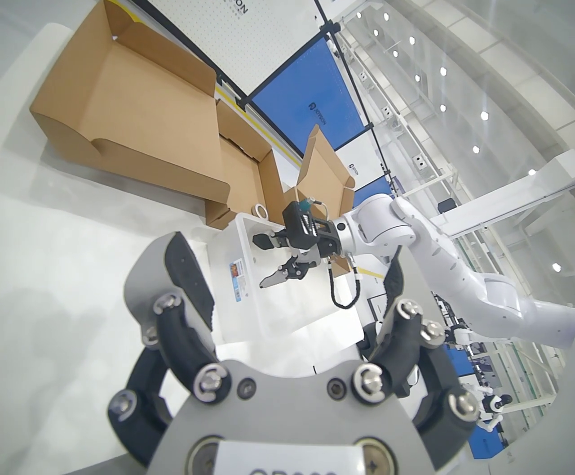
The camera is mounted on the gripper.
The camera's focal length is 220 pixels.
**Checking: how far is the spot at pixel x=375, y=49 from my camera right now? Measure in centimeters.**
533.8 centimeters.

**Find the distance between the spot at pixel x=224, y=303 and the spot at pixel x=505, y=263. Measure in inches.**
269.8 inches.

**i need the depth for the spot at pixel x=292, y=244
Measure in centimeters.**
30.3 centimeters.

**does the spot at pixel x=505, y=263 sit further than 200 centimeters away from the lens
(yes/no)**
Yes.

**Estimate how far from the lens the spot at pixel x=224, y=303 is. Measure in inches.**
13.9 inches.

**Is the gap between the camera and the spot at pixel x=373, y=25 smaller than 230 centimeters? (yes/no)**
No.

